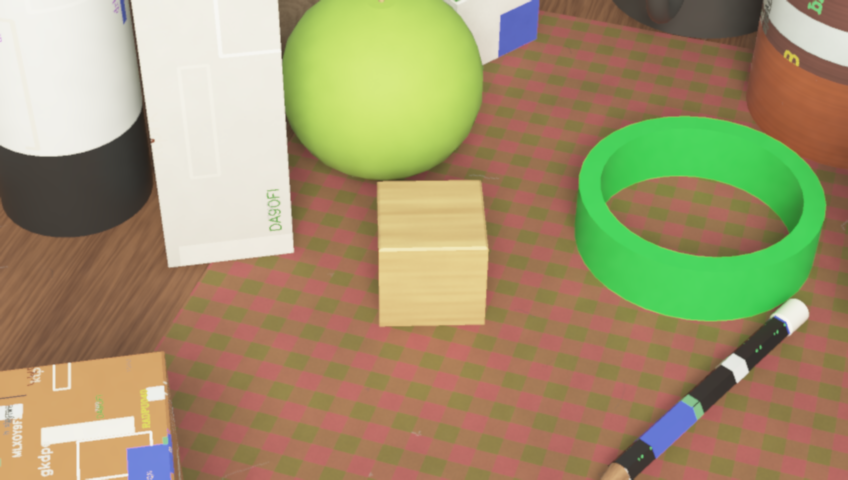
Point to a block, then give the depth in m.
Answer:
(431,253), 0.510 m

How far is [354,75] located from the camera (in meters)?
0.546

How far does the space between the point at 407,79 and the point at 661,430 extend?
159 millimetres

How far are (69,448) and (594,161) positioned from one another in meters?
0.252

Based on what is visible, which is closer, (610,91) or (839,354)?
(839,354)

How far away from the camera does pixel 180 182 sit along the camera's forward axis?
1.737ft

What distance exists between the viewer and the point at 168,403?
408 millimetres

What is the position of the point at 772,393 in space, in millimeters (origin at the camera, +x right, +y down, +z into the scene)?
(120, 53, 511)

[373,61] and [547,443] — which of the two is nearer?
[547,443]

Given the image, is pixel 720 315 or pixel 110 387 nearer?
pixel 110 387

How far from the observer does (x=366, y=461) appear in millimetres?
486

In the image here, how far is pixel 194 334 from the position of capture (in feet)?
1.737

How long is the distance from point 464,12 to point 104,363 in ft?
0.893

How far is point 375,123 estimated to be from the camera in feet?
1.803

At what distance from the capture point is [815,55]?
1.904 feet

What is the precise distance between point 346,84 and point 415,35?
0.032 m

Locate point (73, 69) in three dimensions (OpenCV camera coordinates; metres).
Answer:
(-0.124, -0.060, 0.522)

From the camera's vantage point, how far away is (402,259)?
511 mm
